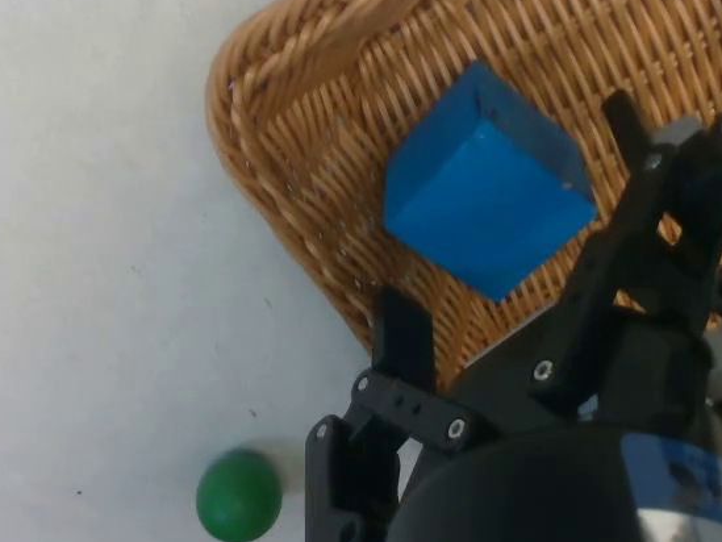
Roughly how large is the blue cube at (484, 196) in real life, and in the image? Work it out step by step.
Physical size ≈ 6.6 cm
Opposite edges: (430, 262), (549, 120)
Size in pixels = √((549 − 430)² + (262 − 120)²) = 185 px
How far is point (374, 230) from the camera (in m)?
0.294
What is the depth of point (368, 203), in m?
0.295
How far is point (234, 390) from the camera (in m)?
0.392
